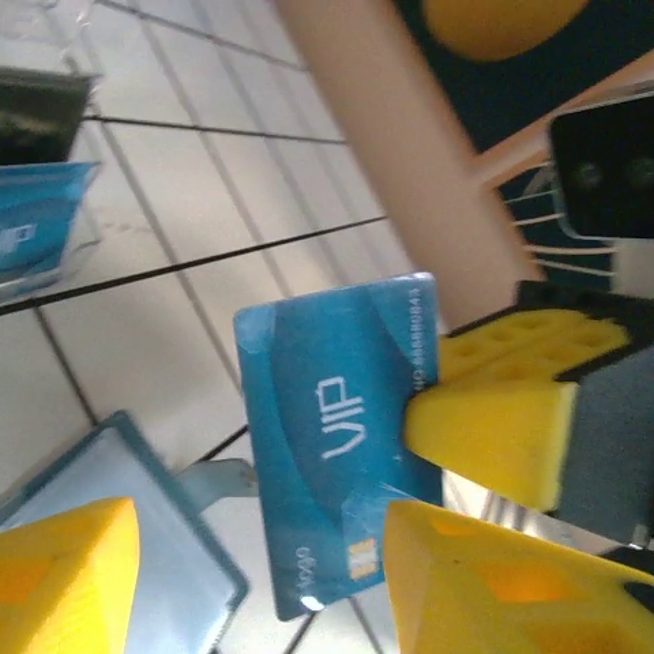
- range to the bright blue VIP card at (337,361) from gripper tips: 0.05m
